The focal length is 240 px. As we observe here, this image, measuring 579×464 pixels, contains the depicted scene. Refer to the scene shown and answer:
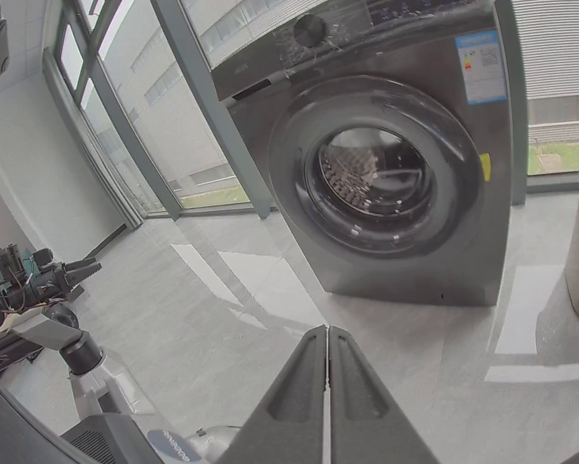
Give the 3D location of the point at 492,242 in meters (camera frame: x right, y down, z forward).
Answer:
(0.445, 0.037, 0.422)

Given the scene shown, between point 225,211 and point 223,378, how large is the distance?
149.5 cm

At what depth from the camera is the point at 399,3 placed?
9.22 inches

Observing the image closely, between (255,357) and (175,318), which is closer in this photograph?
(255,357)

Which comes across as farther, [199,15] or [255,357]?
[199,15]

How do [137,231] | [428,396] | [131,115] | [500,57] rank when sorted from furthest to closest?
[137,231] > [131,115] > [428,396] > [500,57]

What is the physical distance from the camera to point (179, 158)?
205.4cm

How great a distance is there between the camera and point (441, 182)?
40.9cm

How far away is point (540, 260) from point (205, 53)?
1.919m

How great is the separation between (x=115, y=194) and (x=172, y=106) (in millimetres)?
2079

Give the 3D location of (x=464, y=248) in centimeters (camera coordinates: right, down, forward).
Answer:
(40.3, 4.9, 47.5)

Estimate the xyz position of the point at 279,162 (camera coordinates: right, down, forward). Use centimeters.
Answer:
(-2.6, -17.1, 57.9)

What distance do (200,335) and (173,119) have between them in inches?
64.63

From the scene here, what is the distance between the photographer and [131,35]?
1.389 m

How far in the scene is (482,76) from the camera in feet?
0.807

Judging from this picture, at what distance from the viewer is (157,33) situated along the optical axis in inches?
49.79

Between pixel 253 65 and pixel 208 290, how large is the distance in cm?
116.9

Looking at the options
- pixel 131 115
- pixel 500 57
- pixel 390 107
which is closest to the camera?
pixel 500 57

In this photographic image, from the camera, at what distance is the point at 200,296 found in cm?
130.4

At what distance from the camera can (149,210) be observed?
3.238 meters

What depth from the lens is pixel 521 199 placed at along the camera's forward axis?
0.719m

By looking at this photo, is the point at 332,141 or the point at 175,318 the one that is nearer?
the point at 332,141

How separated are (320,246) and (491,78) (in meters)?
0.583
